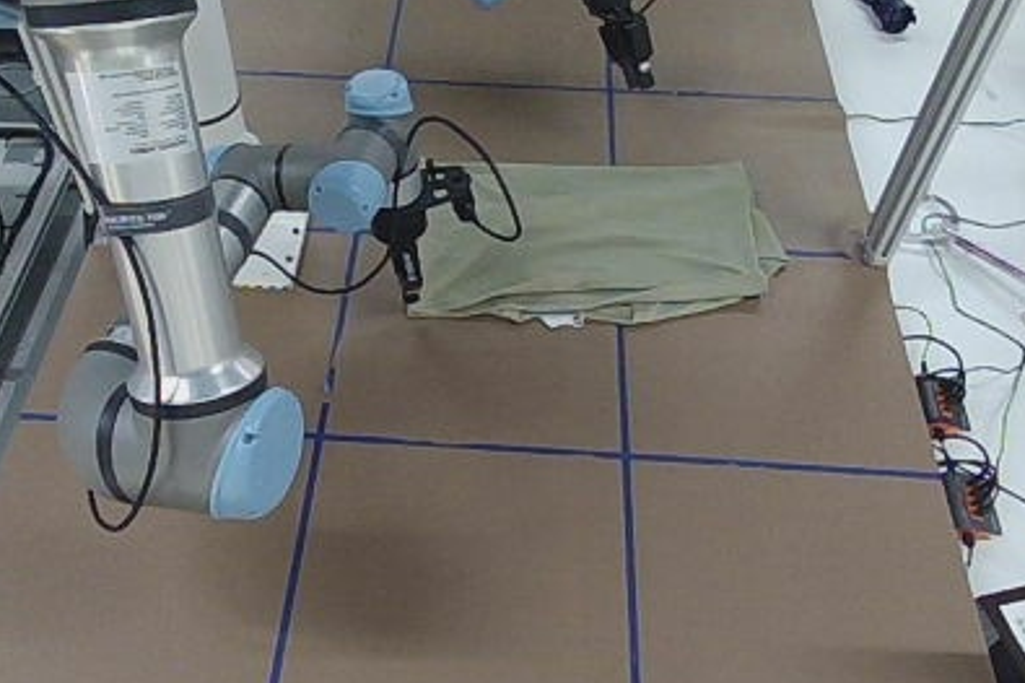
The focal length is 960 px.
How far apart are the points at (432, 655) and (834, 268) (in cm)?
86.6
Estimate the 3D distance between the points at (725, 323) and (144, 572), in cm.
85.9
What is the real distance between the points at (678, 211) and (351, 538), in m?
0.758
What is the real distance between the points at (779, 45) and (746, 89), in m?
0.156
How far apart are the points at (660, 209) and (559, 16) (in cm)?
57.3
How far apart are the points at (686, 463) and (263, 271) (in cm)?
66.6
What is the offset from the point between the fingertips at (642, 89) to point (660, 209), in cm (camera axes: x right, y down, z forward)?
3.4, 17.5, 2.9
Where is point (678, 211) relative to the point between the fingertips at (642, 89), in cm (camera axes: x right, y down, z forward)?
6.2, 18.0, 2.4
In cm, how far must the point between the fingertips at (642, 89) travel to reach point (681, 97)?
25.3
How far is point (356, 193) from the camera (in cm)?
102.4
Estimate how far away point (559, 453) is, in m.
1.236
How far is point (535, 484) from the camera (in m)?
1.204
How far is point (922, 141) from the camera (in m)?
1.262
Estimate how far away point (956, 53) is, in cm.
117.1
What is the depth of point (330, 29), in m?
1.791
